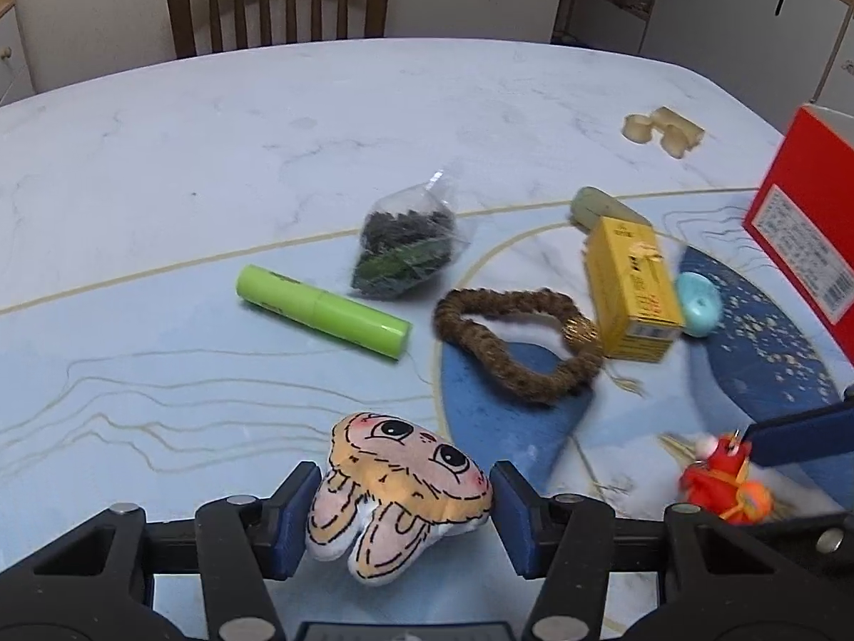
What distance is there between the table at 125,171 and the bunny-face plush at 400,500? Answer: ~301 millimetres
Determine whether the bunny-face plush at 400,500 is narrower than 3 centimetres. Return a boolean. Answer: false
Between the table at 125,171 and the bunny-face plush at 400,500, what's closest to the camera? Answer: the bunny-face plush
